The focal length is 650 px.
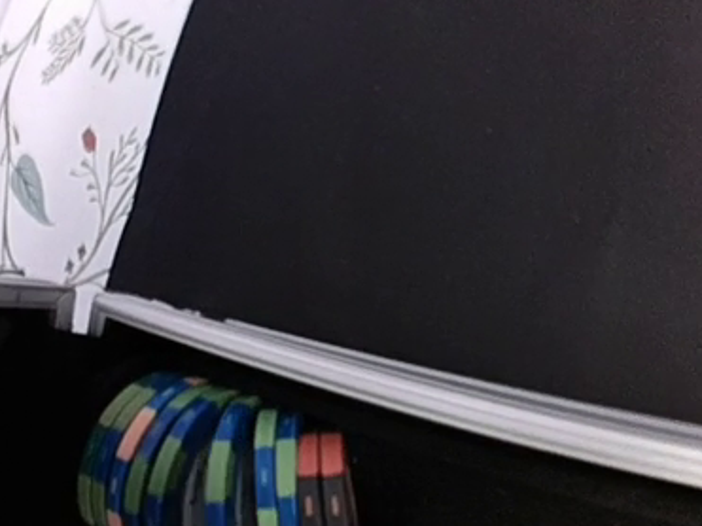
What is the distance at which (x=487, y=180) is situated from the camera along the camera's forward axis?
12.3 cm

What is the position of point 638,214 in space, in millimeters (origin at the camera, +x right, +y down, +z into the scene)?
(52, -8, 109)

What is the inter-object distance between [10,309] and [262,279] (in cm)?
5.6

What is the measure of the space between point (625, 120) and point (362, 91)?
0.056 metres

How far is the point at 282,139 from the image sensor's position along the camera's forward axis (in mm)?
145

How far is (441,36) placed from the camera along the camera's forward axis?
0.425ft

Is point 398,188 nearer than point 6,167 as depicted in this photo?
Yes

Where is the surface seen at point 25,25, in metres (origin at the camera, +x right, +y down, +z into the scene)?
(-0.120, -0.088, 0.207)

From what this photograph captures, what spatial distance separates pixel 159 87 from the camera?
0.552 feet

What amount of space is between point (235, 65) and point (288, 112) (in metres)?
0.022

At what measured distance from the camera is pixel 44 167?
0.190m

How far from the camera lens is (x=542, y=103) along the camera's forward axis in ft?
0.390

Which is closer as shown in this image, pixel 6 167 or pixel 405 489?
pixel 405 489

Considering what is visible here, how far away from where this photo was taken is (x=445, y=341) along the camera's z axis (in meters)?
0.124

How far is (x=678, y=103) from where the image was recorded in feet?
0.350

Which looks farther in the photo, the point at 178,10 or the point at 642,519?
the point at 178,10

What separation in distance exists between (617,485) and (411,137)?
0.078m

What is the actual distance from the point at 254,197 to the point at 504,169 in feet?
0.191

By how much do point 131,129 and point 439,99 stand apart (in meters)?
0.091

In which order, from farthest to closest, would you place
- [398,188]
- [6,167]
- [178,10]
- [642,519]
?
[6,167]
[178,10]
[398,188]
[642,519]

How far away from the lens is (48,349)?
0.118m

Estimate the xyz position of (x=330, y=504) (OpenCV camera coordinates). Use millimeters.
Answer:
(-3, 37, 94)

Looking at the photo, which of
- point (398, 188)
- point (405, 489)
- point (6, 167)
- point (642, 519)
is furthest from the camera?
point (6, 167)
